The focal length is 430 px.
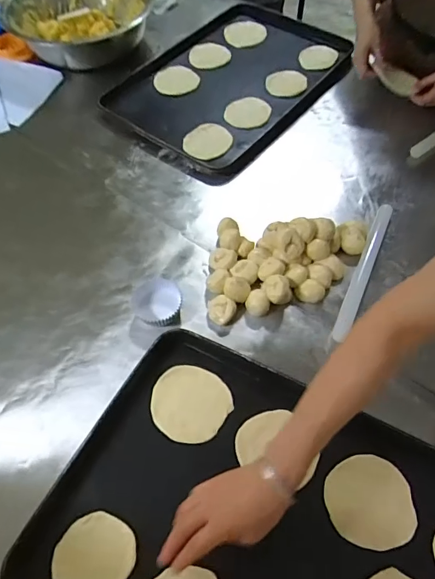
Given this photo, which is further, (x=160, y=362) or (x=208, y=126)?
(x=208, y=126)

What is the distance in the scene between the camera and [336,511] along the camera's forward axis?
0.53 m

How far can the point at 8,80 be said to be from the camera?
42.38 inches

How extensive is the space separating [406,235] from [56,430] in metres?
0.73

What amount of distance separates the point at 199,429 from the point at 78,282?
1.209 feet

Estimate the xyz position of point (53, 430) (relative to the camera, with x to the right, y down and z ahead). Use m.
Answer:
(-0.252, 0.218, 0.662)

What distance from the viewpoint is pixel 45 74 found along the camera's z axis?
109.1 centimetres

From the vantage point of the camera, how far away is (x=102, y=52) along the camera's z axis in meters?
1.09

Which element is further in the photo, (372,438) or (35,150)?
(35,150)

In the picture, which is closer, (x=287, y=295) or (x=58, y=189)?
(x=287, y=295)

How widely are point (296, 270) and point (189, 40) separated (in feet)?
2.62

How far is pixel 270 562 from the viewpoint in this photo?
510 mm

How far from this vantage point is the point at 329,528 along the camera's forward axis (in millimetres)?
524

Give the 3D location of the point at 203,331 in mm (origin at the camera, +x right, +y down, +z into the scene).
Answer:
(-23, 74, 734)

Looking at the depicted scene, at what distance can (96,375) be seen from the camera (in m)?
0.70

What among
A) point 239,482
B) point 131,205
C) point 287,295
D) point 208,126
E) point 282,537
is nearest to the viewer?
point 239,482

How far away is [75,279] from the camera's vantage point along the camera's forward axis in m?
0.80

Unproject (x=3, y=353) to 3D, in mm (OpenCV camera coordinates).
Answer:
(-353, 107, 721)

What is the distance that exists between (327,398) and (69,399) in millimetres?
425

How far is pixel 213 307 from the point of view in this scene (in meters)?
0.73

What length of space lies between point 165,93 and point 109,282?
1.871ft

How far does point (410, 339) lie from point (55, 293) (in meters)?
0.59

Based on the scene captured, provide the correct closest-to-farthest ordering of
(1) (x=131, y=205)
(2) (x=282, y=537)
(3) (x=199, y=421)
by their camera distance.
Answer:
(2) (x=282, y=537) < (3) (x=199, y=421) < (1) (x=131, y=205)
